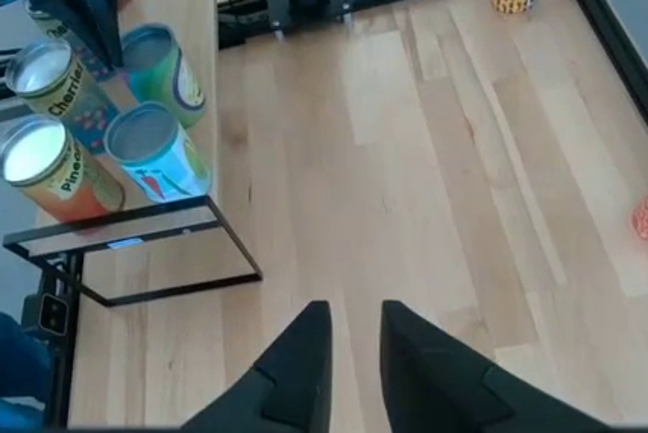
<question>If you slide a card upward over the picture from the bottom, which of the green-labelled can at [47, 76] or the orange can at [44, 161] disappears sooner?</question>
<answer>The orange can.</answer>
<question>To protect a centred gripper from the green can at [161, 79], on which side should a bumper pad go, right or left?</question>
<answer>Left.</answer>
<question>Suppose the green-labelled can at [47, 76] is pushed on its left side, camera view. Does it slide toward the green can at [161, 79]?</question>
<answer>Yes.</answer>
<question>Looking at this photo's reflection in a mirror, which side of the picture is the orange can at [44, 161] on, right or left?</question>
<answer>Right.</answer>
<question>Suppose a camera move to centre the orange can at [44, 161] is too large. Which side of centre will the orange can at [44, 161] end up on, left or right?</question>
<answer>Right.</answer>
